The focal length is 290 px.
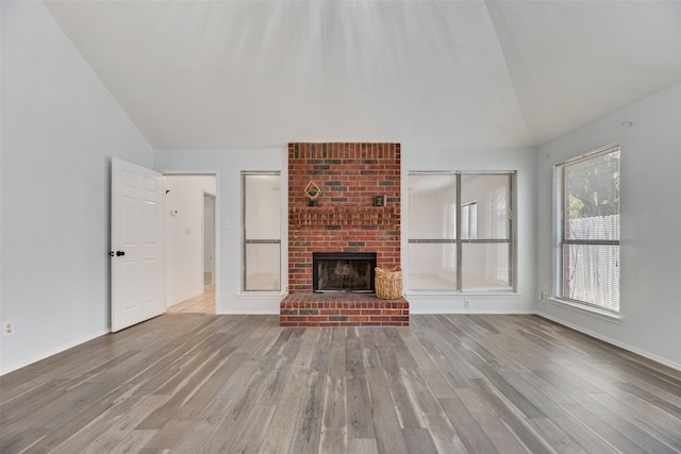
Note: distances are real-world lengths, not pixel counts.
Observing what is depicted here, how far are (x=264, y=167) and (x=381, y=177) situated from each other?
1.75m

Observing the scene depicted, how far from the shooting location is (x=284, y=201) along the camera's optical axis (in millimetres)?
4328

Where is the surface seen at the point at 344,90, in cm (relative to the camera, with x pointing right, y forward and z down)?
(5, 368, -170)

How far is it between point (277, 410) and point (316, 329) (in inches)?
68.1

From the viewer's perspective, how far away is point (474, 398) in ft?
6.82

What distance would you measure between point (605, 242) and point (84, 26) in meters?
5.98

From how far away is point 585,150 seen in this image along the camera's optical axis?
3.52 m

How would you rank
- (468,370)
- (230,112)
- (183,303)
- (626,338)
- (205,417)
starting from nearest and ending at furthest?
(205,417) → (468,370) → (626,338) → (230,112) → (183,303)

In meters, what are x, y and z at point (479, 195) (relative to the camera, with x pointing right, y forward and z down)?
(2.12, 4.50, -0.49)

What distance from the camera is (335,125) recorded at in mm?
4086

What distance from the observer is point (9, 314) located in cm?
251

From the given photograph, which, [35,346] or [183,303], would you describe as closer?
[35,346]

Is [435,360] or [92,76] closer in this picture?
[435,360]

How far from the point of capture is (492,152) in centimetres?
441

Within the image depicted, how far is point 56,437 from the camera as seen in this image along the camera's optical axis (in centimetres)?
170

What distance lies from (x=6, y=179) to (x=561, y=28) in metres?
5.07

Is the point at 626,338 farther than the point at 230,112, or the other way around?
the point at 230,112

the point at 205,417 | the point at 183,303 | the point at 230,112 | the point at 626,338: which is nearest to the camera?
the point at 205,417

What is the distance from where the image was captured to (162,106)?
3.81m

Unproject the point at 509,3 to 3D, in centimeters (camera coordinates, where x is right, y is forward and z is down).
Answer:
(158, 277, -210)

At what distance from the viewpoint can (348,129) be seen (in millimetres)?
4129

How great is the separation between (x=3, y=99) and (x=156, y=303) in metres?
2.78

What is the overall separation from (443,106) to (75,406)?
15.1 feet
